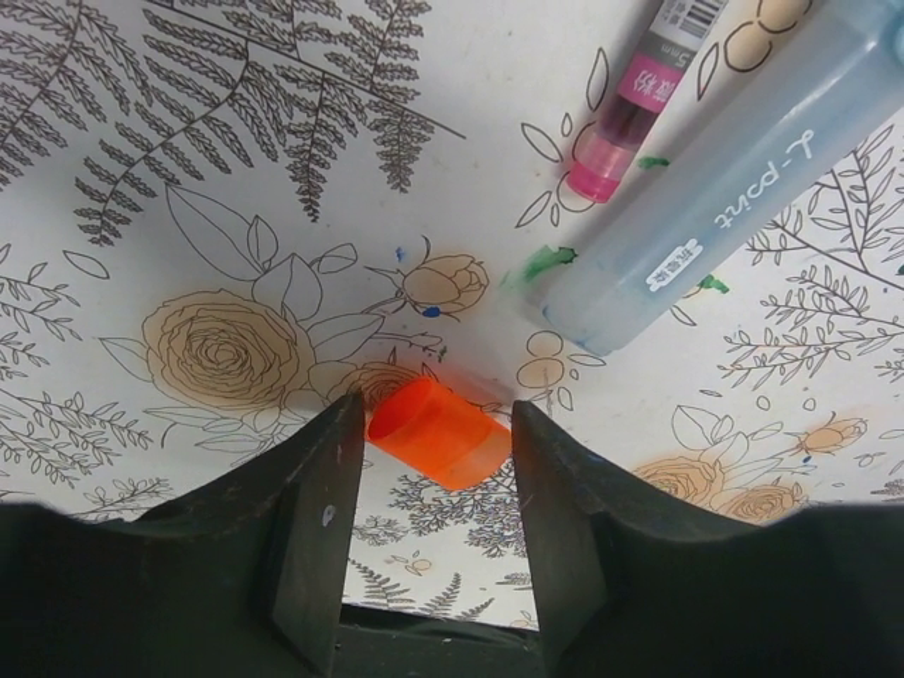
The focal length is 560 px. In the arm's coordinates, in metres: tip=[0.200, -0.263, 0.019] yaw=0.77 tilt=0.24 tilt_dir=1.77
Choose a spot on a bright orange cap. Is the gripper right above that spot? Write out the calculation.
Bright orange cap: at (428, 427)
Going straight down, the gripper lands at: (435, 411)
Gap right in the image: about -0.002 m
Gap up in the image: about 0.004 m
Image right, in the arm's axes = (cos(yaw), sin(yaw)) = (cos(0.77), sin(0.77)) = (0.718, 0.696)
Image up, in the arm's axes = (-sin(yaw), cos(yaw)) = (-0.696, 0.718)
Move = gap right * image right + gap up * image up = -0.002 * (0.718, 0.696) + 0.004 * (-0.696, 0.718) = (-0.004, 0.001) m
Goal = tip + move = (0.200, -0.263) + (-0.004, 0.001) = (0.196, -0.262) m
Distance to move = sqrt((-0.004)^2 + 0.001^2) = 0.004 m
Lined up (within 0.02 m)? 0.004 < 0.02, so yes
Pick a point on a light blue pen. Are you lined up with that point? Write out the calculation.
Light blue pen: at (829, 88)
Going straight down, the gripper lands at: (435, 411)
Gap right in the image: about 0.064 m
Gap up in the image: about 0.084 m
Image right, in the arm's axes = (cos(yaw), sin(yaw)) = (cos(0.77), sin(0.77)) = (0.718, 0.696)
Image up, in the arm's axes = (-sin(yaw), cos(yaw)) = (-0.696, 0.718)
Move = gap right * image right + gap up * image up = 0.064 * (0.718, 0.696) + 0.084 * (-0.696, 0.718) = (-0.013, 0.105) m
Goal = tip + move = (0.200, -0.263) + (-0.013, 0.105) = (0.187, -0.158) m
Distance to move = sqrt((-0.013)^2 + 0.105^2) = 0.106 m
Lined up (within 0.02 m)? 0.106 >= 0.02, so no
